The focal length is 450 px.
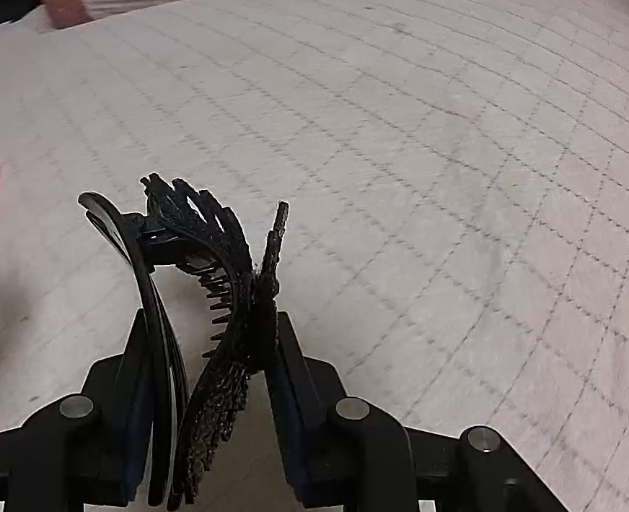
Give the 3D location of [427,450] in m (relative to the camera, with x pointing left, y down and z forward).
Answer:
(-0.024, 0.039, 0.081)

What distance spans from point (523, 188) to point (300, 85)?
189 mm

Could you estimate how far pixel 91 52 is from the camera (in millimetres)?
425

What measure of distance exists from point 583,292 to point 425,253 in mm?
98

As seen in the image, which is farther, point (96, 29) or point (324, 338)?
point (96, 29)

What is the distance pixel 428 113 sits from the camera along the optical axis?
0.301 metres

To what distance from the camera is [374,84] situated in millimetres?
326

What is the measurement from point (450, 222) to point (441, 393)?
0.100 metres

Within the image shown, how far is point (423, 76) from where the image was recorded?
323 mm

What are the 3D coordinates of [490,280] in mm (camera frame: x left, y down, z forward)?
(-96, 15, 228)

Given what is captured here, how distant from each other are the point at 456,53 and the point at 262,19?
202 millimetres

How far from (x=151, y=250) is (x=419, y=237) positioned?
162 millimetres

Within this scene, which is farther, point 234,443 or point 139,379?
point 234,443

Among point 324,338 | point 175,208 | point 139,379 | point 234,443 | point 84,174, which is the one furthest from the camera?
point 84,174

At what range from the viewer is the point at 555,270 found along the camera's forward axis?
0.224 m

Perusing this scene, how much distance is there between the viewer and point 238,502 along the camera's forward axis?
0.180m

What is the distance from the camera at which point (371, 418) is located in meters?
0.082

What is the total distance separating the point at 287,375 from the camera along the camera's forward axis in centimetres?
9.7

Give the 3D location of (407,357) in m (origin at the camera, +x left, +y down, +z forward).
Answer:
(-0.047, 0.050, 0.213)

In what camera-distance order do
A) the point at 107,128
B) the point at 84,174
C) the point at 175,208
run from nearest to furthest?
the point at 175,208
the point at 84,174
the point at 107,128

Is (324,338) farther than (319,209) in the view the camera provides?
No

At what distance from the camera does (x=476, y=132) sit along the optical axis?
11.25 inches

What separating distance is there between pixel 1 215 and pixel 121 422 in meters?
0.316
